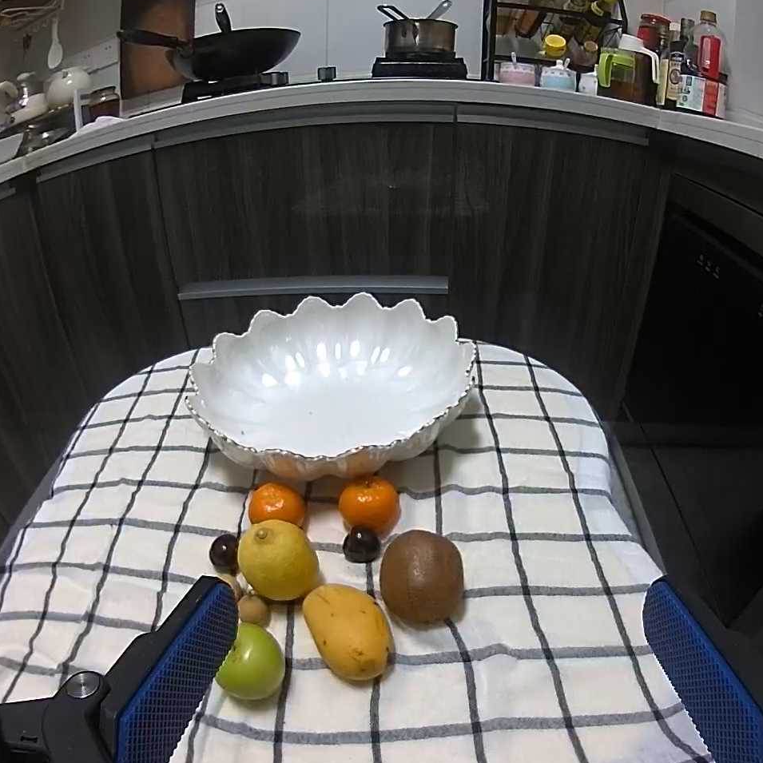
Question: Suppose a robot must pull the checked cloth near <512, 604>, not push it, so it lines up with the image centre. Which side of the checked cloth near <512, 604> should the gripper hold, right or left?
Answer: left

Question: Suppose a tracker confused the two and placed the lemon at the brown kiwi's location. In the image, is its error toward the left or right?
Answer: right

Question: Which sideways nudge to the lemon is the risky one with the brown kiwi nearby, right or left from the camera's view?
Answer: right

